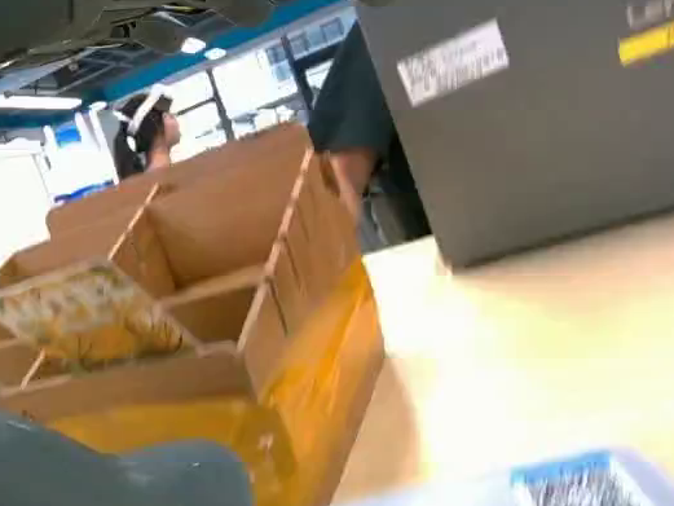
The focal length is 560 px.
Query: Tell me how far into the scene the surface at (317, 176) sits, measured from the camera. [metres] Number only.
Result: 0.271
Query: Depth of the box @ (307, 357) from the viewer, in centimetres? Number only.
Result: 21.0
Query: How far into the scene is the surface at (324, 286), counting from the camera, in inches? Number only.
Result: 9.8
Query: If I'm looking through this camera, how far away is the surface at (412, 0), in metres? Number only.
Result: 0.351
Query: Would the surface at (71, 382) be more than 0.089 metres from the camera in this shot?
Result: yes
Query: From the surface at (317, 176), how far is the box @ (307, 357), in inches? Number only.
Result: 3.8
